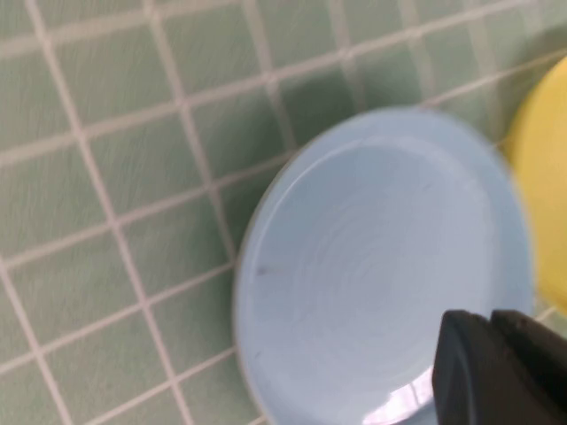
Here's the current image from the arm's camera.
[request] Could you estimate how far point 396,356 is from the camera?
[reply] 28.8cm
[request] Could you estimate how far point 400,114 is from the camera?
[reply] 26.5cm
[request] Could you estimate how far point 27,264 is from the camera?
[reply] 23.3cm
